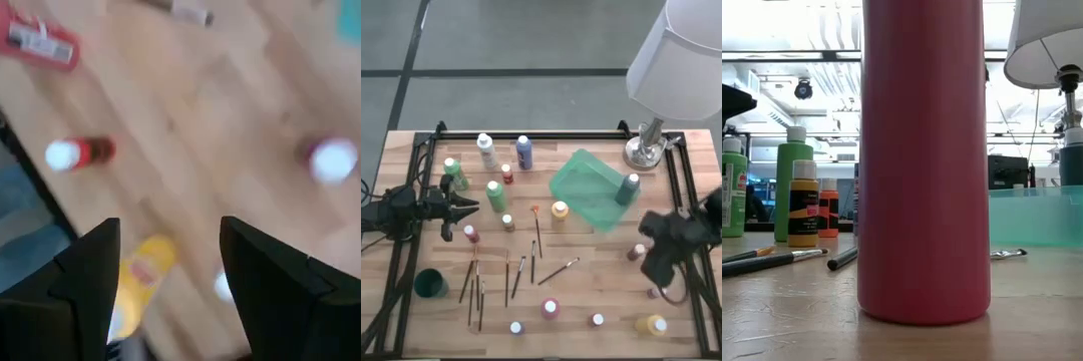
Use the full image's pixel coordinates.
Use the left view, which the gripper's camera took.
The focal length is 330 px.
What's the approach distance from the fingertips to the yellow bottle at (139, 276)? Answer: 15.5 cm
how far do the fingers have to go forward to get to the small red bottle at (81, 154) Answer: 21.8 cm
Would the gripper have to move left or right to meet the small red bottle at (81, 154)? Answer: Left
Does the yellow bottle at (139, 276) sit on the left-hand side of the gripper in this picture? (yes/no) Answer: Yes
